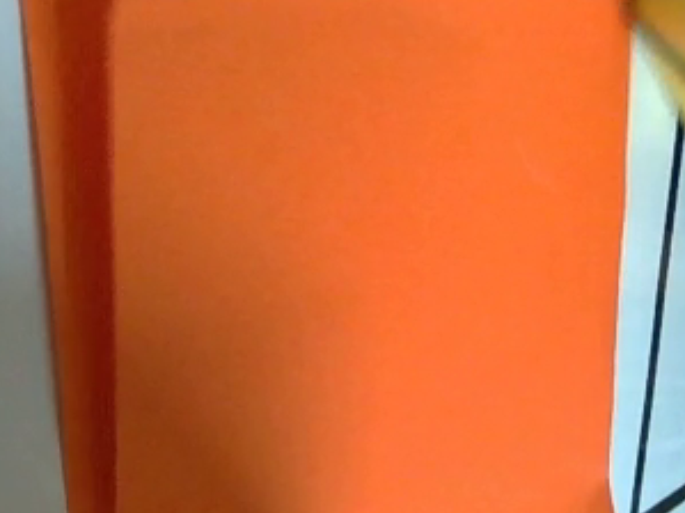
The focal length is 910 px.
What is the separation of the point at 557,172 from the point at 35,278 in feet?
0.253

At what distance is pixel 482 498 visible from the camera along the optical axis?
118mm

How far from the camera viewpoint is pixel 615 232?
0.450 feet

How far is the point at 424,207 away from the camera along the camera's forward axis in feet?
0.327

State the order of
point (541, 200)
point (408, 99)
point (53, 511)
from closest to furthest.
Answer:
point (53, 511) → point (408, 99) → point (541, 200)

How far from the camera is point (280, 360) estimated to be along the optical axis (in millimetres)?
85

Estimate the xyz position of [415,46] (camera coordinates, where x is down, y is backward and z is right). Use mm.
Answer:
(-21, -95, 7)

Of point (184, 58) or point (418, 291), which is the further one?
point (418, 291)

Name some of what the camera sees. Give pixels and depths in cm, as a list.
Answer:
- orange paper [372, 305]: 9.5 cm

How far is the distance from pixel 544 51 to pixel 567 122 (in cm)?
1.1

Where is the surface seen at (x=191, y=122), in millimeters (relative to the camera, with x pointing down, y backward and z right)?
(-11, -74, -12)

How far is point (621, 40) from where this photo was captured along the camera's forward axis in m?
0.131

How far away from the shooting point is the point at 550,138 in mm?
119

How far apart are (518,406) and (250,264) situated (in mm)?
56

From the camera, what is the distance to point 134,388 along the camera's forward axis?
7.2 centimetres

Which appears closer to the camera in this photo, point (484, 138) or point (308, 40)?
point (308, 40)

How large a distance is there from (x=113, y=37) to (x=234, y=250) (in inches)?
0.81

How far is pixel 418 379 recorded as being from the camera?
0.103 metres
